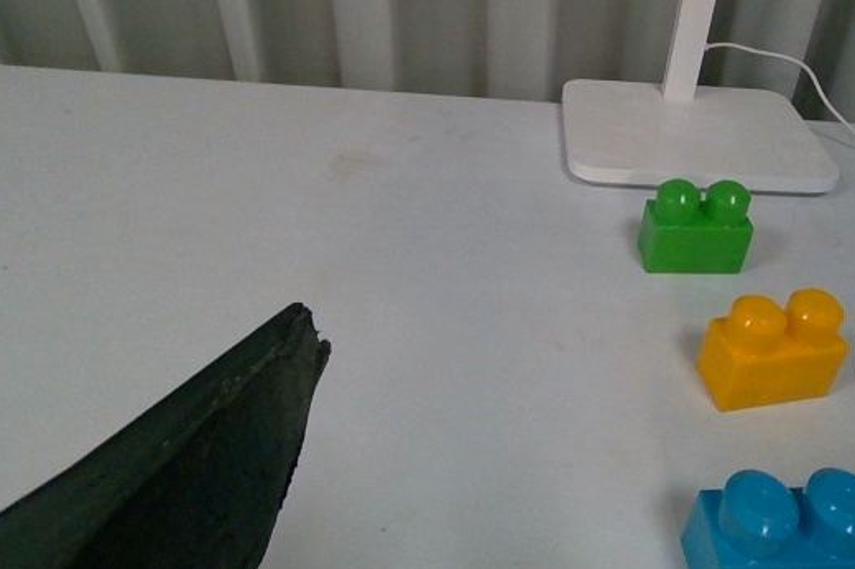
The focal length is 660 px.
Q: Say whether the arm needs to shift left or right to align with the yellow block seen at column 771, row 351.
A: Pretty sure it's right.
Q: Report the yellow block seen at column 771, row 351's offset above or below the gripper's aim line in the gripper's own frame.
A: For the arm to point straight at the yellow block seen at column 771, row 351, its up/down shift in the gripper frame is 15.3 cm down.
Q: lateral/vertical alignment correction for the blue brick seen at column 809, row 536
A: Translate 9.3 cm to the right and 15.2 cm down.
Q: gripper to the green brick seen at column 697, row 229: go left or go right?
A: Confirmed: right.
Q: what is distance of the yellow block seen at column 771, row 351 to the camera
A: 31.9 cm from the camera.
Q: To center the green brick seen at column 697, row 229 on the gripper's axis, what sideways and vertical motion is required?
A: The sideways and vertical offset from the gripper's axis to the green brick seen at column 697, row 229 is 9.9 cm to the right and 14.7 cm down.
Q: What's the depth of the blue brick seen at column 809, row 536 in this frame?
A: 23.3 cm, roughly.
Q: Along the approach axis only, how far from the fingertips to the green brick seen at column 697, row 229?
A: Approximately 26.4 cm.
